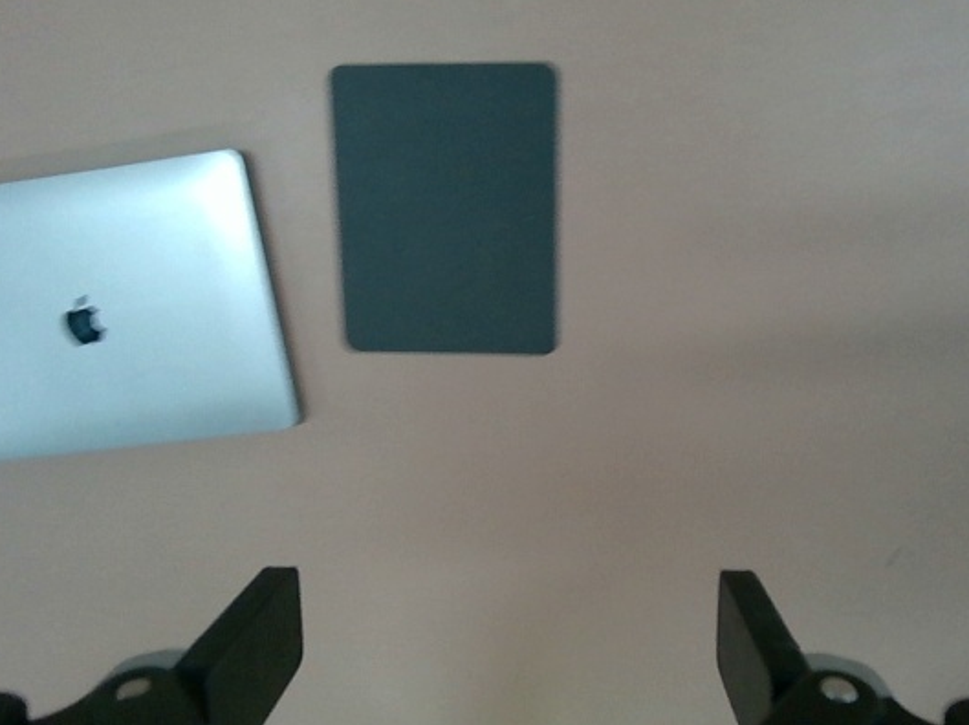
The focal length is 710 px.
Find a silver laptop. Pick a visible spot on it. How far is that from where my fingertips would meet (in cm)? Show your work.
Where the fingertips would meet: at (508, 607), depth ~ 16.4 cm
Silver laptop: at (121, 321), depth ~ 54.2 cm
Forward = object depth - fingertip depth = 54.2 - 16.4 = 37.8 cm
Right of the fingertips ~ -32.2 cm
Down from the fingertips ~ -7.6 cm
Straight-line distance = sqrt(forward**2 + right**2 + down**2) = sqrt(37.8**2 + (-32.2)**2 + (-7.6)**2) = 50.2 cm
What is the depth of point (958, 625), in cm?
57.1
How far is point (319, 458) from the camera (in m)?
0.566
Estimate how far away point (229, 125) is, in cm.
51.1
